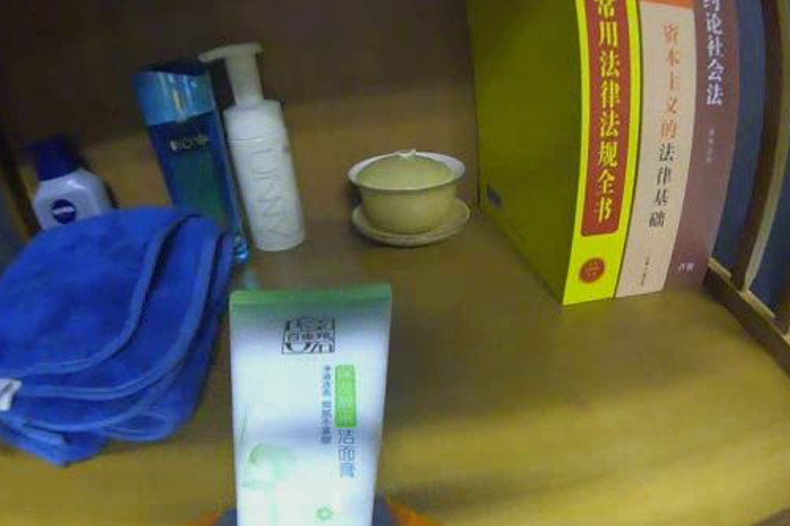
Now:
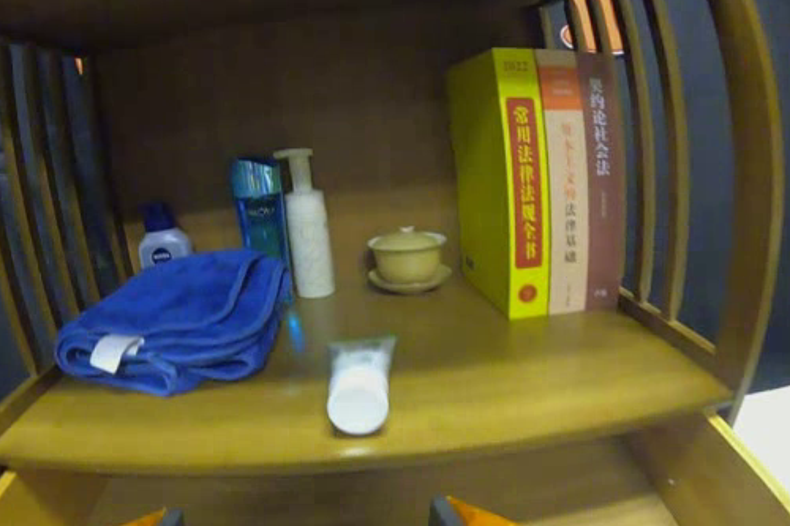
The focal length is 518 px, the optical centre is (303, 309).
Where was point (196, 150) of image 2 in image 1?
[98, 60]
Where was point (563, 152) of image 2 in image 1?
[662, 66]
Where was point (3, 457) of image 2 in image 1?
out of view
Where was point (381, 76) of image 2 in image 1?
out of view
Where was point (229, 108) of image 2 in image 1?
out of view
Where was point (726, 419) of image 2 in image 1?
out of view
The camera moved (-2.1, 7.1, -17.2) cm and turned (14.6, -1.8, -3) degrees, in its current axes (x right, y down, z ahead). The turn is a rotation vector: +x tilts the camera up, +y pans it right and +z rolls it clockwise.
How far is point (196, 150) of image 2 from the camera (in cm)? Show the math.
In image 1: (98, 60)
Lens distortion: too large to triangulate
Depth ≈ 58.3 cm
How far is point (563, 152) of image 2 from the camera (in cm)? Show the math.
In image 1: (662, 66)
Lens distortion: too large to triangulate
Depth ≈ 39.4 cm
